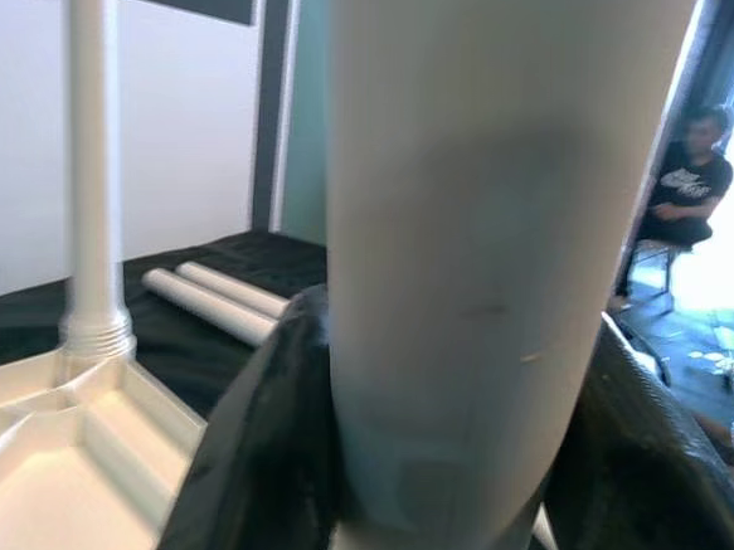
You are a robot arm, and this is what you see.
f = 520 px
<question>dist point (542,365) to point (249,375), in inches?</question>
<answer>1.3</answer>
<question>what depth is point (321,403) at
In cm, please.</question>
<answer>6.1</answer>
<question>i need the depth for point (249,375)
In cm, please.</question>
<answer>6.3</answer>
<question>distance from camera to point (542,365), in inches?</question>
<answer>2.2</answer>
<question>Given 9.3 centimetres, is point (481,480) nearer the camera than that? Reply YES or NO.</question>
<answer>YES</answer>
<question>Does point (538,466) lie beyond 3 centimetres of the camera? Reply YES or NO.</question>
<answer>YES</answer>
